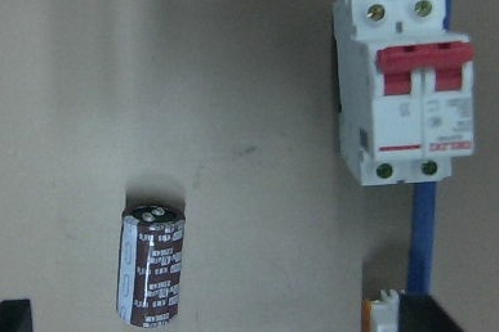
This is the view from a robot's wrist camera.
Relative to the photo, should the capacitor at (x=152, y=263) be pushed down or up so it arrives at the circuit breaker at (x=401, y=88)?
up
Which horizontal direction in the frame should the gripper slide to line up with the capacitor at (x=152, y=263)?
left
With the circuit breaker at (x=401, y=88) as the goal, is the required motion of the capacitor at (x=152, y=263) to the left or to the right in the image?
right
